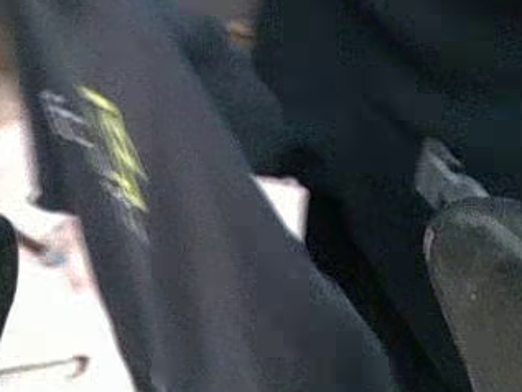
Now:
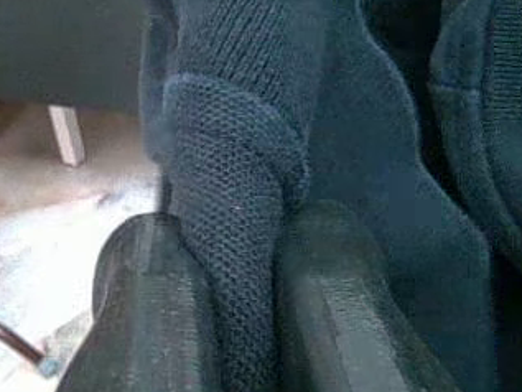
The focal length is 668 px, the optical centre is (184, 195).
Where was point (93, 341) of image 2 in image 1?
on the gripper
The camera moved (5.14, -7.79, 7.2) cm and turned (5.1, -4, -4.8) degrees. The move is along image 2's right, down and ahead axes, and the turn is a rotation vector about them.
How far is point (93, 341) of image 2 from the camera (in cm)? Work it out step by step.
Match in image 1: it moves with the camera, so can't triangulate
Depth ≈ 6.6 cm
